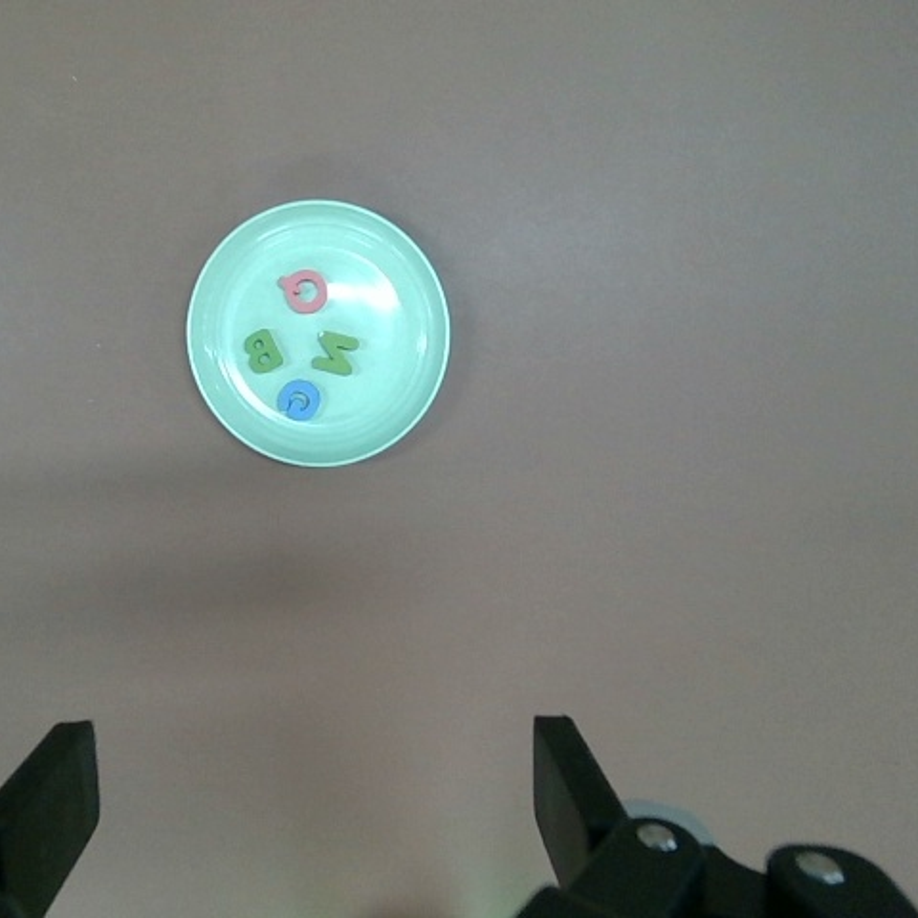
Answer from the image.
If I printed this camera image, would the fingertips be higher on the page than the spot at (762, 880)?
Yes.
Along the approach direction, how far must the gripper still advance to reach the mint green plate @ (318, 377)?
43.0cm.
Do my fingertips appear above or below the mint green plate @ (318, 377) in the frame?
Below.
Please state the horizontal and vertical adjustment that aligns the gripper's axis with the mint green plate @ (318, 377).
Left: 2.1cm and up: 7.7cm.
